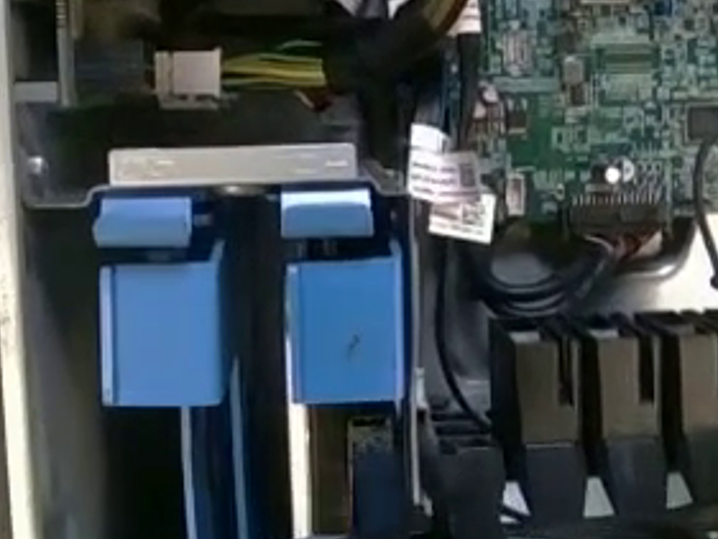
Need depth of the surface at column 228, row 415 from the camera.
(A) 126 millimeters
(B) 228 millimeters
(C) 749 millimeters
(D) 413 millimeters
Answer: B
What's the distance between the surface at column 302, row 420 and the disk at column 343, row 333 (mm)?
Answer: 21 millimeters
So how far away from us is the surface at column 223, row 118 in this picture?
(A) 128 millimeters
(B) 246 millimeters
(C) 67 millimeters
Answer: B
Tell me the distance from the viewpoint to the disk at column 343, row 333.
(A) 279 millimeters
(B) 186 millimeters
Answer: B
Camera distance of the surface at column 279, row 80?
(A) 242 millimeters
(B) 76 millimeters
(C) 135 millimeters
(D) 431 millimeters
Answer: A
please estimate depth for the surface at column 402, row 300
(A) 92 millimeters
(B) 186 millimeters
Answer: B
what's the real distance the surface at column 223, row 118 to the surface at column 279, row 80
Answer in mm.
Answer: 17 millimeters
